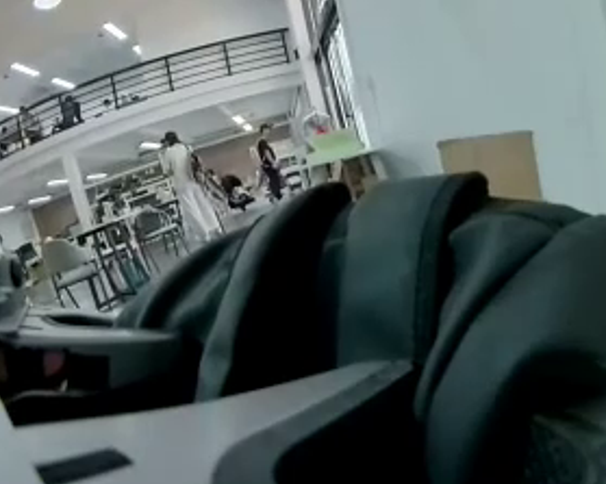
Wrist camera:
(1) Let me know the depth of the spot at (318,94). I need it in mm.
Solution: 5602
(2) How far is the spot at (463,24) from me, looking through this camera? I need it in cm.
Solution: 96.1
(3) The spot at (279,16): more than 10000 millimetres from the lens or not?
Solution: no
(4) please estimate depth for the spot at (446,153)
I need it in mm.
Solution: 1340
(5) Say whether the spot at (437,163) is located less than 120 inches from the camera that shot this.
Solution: yes
